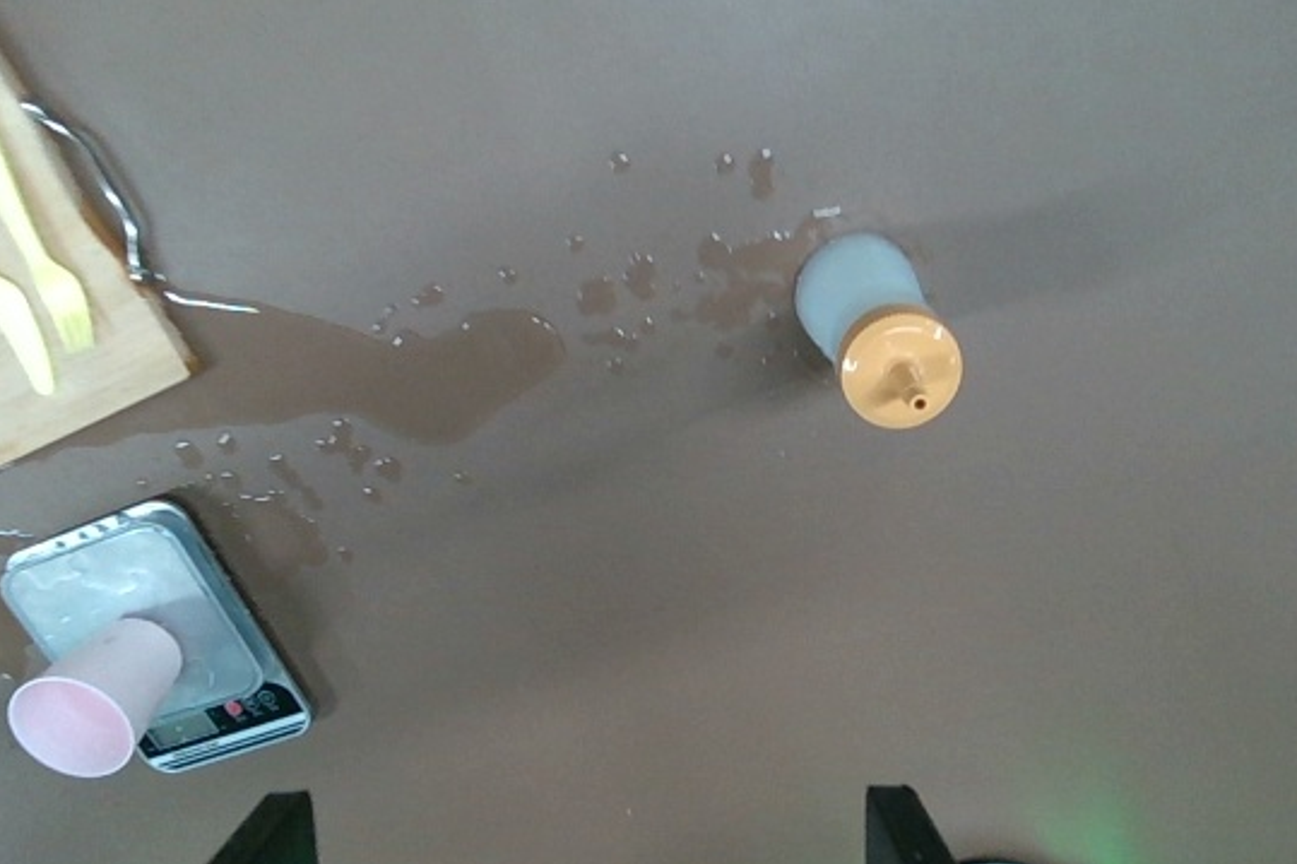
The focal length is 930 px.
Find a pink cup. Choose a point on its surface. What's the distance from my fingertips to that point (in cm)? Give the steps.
Where the fingertips would meet: at (593, 800), depth ≈ 16.4 cm
Pink cup: at (80, 715), depth ≈ 56.2 cm
Ahead = object depth - fingertip depth = 56.2 - 16.4 = 39.8 cm
Right of the fingertips ≈ -33.9 cm
Down from the fingertips ≈ 9.5 cm
Total distance = sqrt(ahead^2 + right^2 + down^2) = sqrt(39.8^2 + (-33.9)^2 + 9.5^2) = 53.1 cm
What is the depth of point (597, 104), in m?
0.524
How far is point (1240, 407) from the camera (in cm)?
56.8
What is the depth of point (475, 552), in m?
0.644
